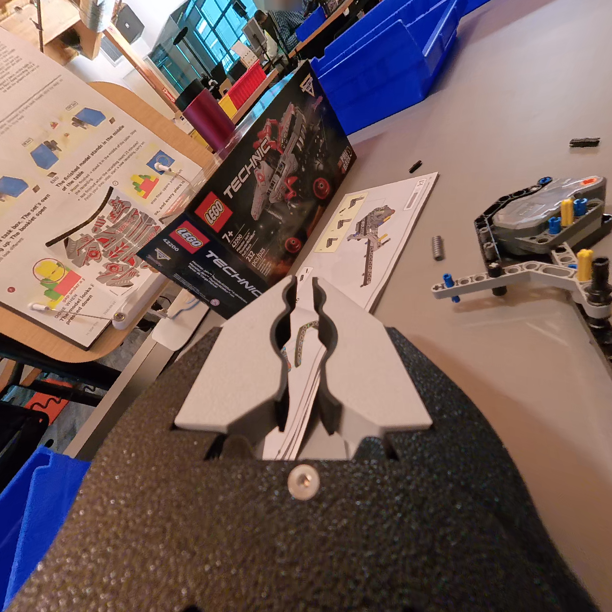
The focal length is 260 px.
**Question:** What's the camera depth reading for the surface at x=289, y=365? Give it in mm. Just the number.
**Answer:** 221

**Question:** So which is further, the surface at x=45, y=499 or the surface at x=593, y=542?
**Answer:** surface at x=45, y=499

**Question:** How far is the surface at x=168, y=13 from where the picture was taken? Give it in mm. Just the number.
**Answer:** 4955

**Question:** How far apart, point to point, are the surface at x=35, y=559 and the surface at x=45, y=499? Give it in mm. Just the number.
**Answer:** 48

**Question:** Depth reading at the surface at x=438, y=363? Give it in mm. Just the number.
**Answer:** 172

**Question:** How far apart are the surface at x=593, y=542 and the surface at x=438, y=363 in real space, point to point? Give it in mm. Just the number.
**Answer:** 93

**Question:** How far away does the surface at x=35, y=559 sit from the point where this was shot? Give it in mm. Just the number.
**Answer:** 154

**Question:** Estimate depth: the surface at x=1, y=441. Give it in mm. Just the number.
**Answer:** 1504

